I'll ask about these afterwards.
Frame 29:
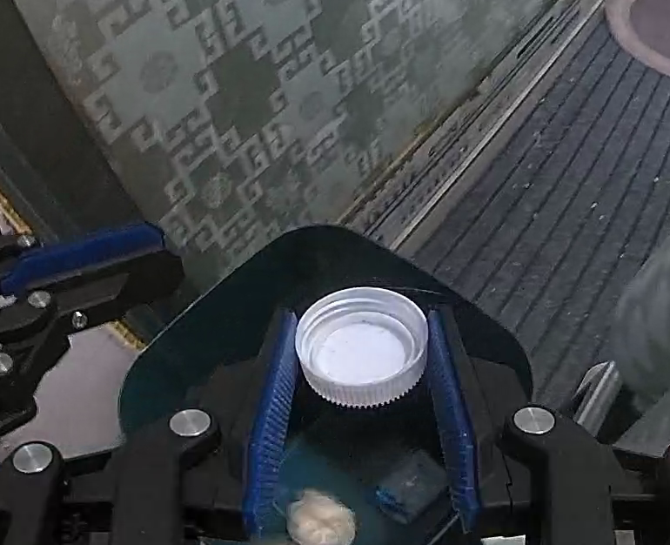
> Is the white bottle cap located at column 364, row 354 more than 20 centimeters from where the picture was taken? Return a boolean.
false
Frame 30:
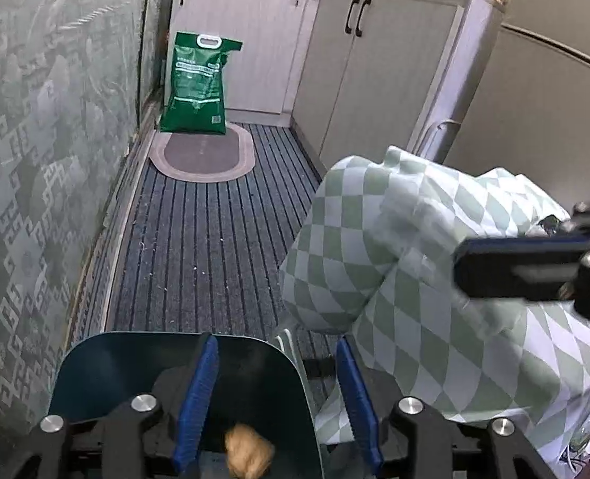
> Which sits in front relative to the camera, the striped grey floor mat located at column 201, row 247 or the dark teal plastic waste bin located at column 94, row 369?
Looks like the dark teal plastic waste bin.
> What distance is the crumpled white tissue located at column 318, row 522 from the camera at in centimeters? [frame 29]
Maybe 50.5 centimeters.
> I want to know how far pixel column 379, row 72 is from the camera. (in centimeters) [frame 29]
The camera is 49.3 centimeters from pixel column 379, row 72.
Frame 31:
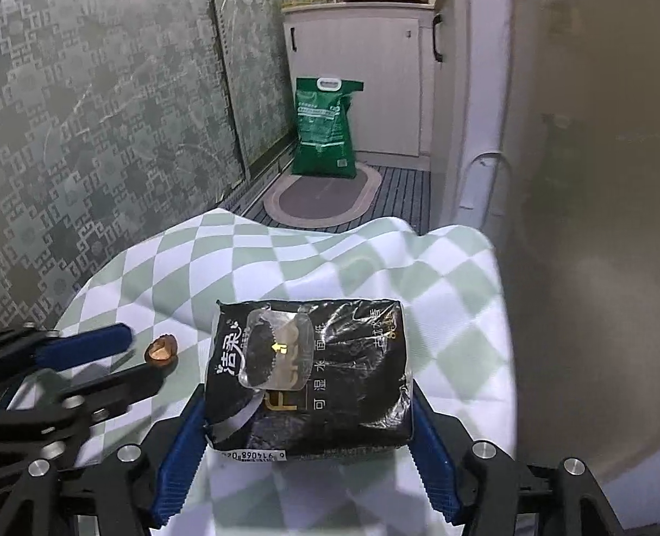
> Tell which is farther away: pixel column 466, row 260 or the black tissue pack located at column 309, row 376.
Pixel column 466, row 260, by depth.
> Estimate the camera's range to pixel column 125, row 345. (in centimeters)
Around 15.9 centimeters.
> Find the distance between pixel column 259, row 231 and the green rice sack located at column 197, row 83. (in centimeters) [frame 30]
Roughly 70.7 centimeters.
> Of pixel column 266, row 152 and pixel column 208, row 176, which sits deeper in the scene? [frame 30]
Pixel column 266, row 152 lies farther out.
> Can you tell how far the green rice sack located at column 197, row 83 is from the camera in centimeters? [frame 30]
I'd say 113.4 centimeters.
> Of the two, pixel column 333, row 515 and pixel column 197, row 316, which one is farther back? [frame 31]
That would be pixel column 197, row 316.
